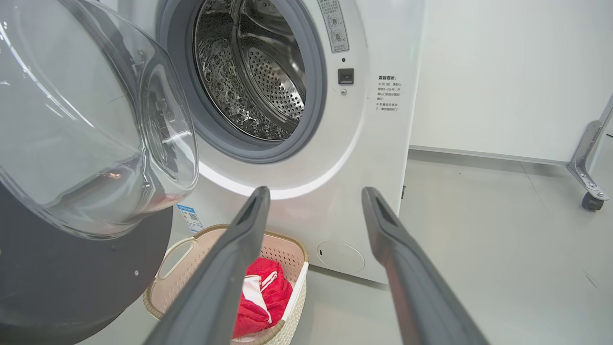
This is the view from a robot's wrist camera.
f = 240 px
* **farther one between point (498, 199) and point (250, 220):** Point (498, 199).
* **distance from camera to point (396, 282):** 67 millimetres.
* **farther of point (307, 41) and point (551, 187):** Point (551, 187).
